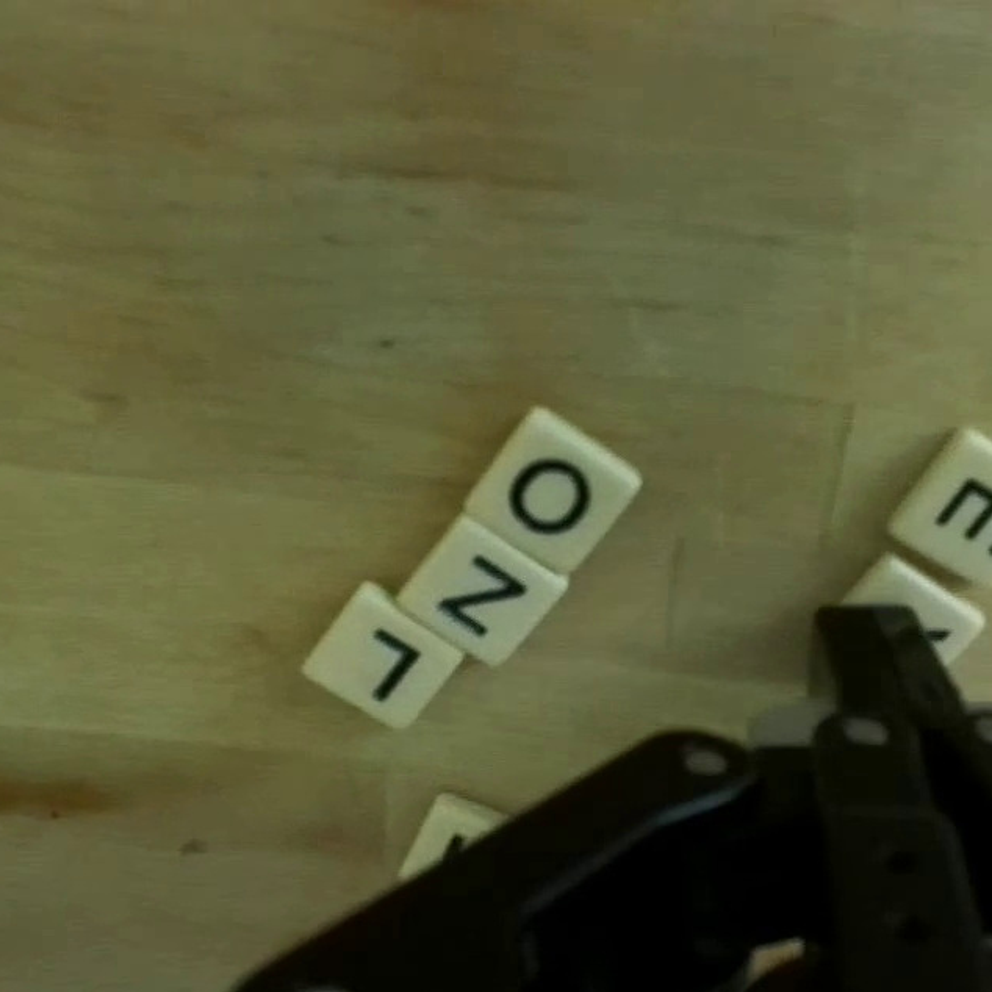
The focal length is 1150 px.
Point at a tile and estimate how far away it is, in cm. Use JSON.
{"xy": [556, 490], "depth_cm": 16.0}
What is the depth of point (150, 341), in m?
0.155
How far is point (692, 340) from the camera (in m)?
0.154
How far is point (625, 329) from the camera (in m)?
0.153
